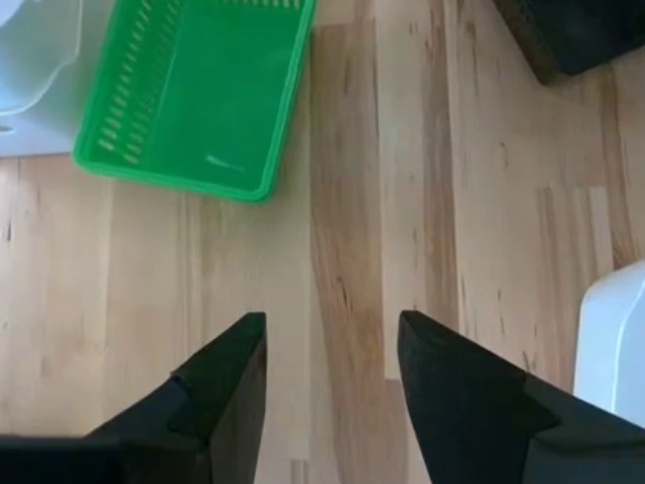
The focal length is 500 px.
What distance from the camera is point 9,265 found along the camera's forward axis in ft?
1.098

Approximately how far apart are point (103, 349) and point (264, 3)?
25.6 centimetres

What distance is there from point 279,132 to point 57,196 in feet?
0.600

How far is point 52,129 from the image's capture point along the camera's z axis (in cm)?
30.6

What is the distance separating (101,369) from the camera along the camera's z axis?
317mm

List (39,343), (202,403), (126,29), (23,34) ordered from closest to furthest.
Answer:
(202,403)
(23,34)
(126,29)
(39,343)

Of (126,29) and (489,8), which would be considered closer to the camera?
(126,29)

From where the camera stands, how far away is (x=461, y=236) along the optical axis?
1.024ft

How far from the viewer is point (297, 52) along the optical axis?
0.271 meters

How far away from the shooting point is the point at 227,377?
7.2 centimetres

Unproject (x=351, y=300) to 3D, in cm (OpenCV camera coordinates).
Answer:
(1.8, 3.7, 31.1)

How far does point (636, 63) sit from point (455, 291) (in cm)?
18.3

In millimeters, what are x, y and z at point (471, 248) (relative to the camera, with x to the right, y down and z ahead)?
(91, 4, 310)

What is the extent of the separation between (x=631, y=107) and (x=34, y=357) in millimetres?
418

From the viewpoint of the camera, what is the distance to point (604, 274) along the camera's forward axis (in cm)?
30.1

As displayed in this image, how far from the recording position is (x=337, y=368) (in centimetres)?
30.5

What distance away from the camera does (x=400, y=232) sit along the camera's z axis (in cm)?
31.5

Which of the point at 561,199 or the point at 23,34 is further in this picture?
the point at 561,199

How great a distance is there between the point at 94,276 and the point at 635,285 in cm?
31.2

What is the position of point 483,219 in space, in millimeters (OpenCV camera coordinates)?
(99, -14, 313)

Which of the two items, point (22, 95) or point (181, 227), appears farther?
point (181, 227)

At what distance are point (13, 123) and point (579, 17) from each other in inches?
14.04

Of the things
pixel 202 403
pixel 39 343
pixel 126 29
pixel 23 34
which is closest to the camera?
pixel 202 403
